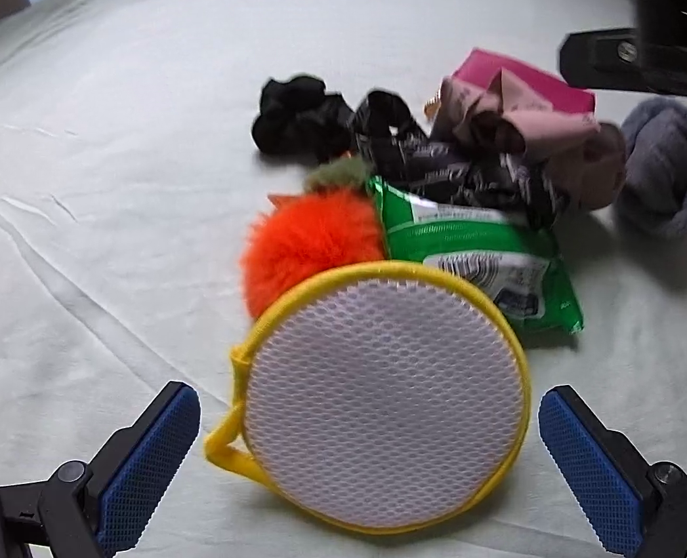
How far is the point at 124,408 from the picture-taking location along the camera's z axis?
163 mm

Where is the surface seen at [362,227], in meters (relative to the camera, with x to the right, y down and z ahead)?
(0.007, -0.020, 0.154)

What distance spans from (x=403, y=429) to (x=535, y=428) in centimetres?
7.2

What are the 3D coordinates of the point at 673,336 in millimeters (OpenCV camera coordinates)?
(182, 32, 169)

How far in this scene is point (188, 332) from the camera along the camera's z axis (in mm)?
182

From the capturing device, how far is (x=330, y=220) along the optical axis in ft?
0.50

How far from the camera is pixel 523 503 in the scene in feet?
0.45

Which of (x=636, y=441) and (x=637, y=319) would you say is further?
(x=637, y=319)

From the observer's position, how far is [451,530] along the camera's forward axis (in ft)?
0.45

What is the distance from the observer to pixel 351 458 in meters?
0.13

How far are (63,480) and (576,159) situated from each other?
0.793 ft

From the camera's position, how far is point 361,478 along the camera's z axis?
127 millimetres

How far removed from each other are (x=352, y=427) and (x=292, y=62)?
276 millimetres

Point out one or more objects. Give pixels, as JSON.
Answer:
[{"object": "mesh pouch", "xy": [384, 406]}]

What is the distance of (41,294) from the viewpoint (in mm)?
191

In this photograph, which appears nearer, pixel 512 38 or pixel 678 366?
pixel 678 366

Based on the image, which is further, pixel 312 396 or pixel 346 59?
pixel 346 59

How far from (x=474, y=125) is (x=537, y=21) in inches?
11.65
